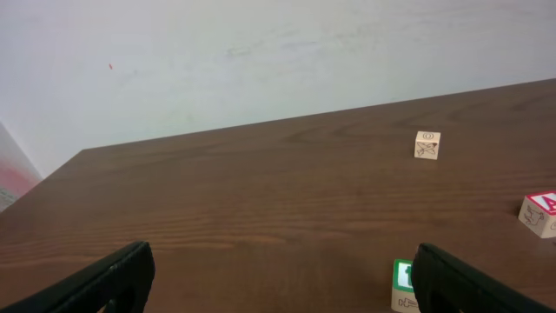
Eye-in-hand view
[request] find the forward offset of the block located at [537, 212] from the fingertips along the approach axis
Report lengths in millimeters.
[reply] 147
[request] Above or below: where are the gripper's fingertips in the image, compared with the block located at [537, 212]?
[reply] below
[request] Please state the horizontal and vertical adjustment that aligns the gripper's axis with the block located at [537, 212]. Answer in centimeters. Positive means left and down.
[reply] -24.7, 9.4
